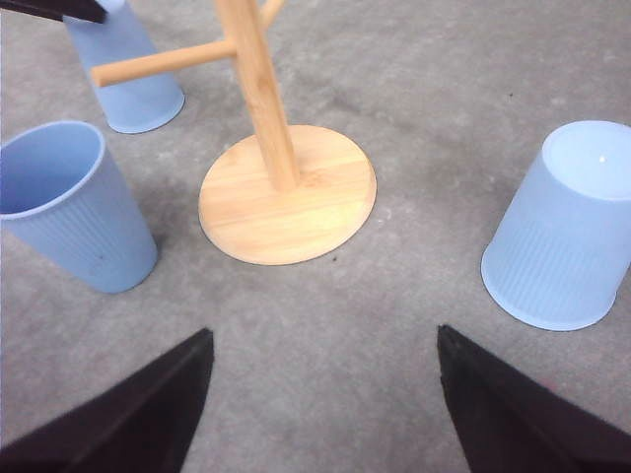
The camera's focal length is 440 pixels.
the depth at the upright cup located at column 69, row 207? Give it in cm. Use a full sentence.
From the look of it, the upright cup located at column 69, row 207 is 26.1 centimeters from the camera.
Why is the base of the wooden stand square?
The base is round, not square.
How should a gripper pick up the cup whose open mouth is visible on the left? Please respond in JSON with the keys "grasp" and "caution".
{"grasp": "Pinch the wall at the rim, with one finger inside the cup and one outside.", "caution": "Use light force and avoid bumping the wooden stand nearby."}
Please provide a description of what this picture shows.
The picture shows several blue cups and a wooden stand with a round base on a grey, mottled surface, with dark gripper parts visible at the edges.
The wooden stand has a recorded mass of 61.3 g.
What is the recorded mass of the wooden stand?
The recorded mass of the wooden stand is 61.3 g.
